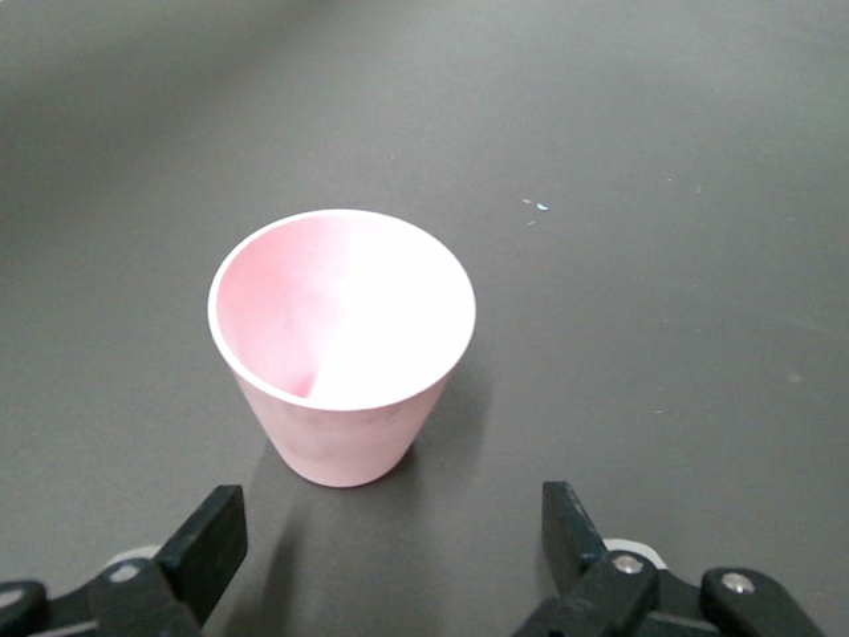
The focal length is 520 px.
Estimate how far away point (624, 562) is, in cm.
10.6
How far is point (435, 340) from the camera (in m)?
0.176
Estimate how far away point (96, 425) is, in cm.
19.3
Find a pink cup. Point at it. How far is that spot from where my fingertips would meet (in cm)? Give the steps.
Where the fingertips would meet: at (396, 518), depth ~ 16.4 cm
Pink cup: at (342, 308), depth ~ 19.6 cm
Forward = object depth - fingertip depth = 19.6 - 16.4 = 3.2 cm
Right of the fingertips ~ -2.2 cm
Down from the fingertips ~ -6.8 cm
Distance = sqrt(forward**2 + right**2 + down**2) = sqrt(3.2**2 + (-2.2)**2 + (-6.8)**2) = 7.8 cm
